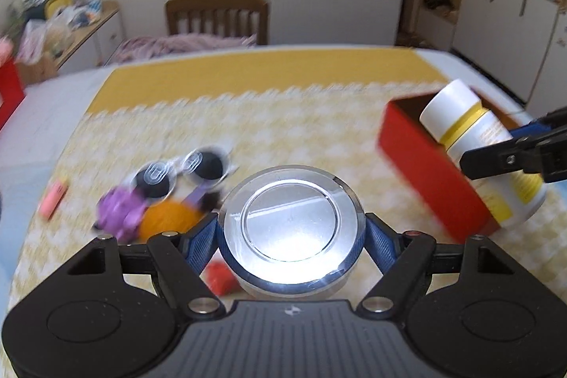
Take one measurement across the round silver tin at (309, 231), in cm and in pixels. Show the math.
Actual size ≈ 7.0 cm
Endpoints: (219, 230), (365, 233)
Size in the image = √((365 - 219)² + (233 - 230)²) = 146 px
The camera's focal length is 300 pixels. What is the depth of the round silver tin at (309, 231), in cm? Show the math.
Depth = focal length × actual size / size in the image = 300 × 7.0 / 146 = 14.4 cm
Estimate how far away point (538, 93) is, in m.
1.542
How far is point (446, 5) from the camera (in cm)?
254.6
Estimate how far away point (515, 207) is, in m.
0.149
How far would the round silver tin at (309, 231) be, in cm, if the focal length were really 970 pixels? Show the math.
Depth = focal length × actual size / size in the image = 970 × 7.0 / 146 = 46.5 cm
